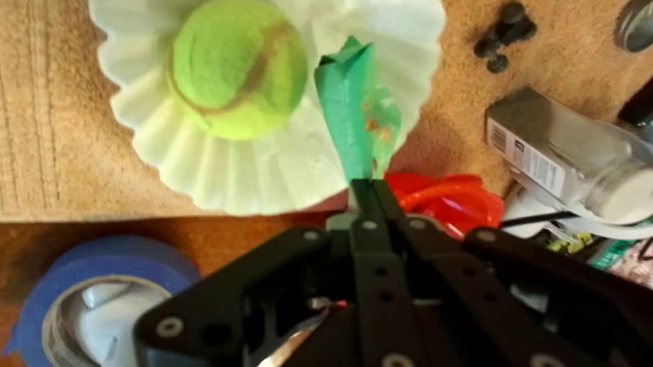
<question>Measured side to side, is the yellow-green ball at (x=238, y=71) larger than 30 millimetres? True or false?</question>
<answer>True</answer>
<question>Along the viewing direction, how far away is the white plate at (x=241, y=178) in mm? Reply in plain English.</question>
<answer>Somewhere near 222 millimetres.</answer>
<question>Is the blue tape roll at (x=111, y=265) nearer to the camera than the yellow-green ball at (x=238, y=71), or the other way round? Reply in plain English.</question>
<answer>The yellow-green ball is in front.</answer>
